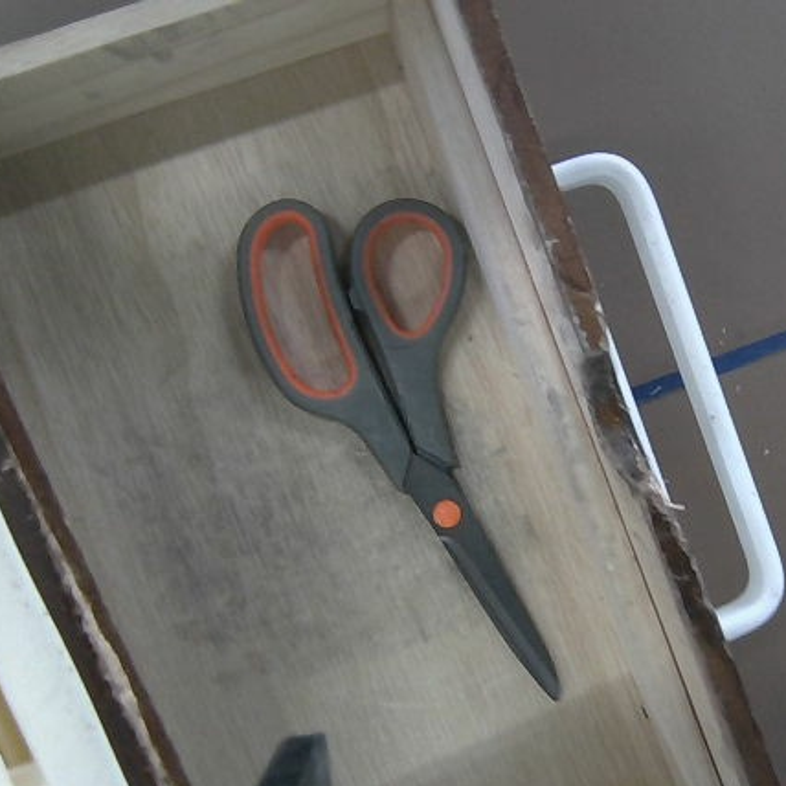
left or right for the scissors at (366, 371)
left

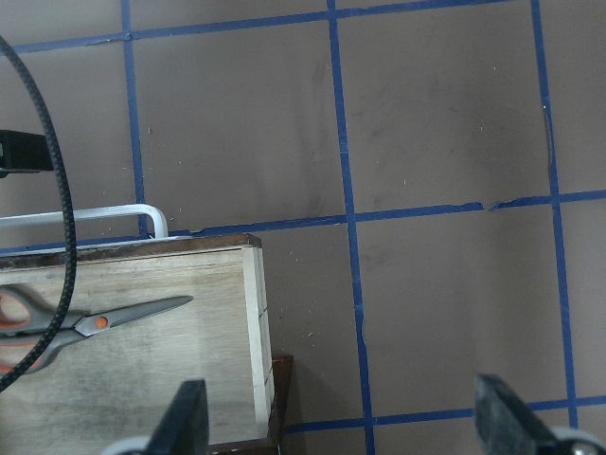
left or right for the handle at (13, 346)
left

